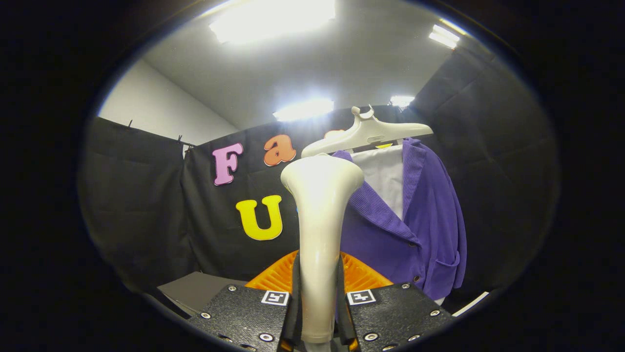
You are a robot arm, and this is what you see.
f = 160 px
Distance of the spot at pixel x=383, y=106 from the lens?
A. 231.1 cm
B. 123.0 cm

B. 123.0 cm

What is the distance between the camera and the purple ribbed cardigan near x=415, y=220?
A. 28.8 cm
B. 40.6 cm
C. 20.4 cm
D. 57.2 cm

A. 28.8 cm

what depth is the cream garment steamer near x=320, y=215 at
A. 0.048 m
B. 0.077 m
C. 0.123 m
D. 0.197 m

C. 0.123 m

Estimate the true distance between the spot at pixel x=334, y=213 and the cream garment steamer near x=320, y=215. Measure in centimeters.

1.2 cm

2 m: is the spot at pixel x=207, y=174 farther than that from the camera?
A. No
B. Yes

A. No

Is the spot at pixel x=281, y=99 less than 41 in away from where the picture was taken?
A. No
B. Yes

A. No

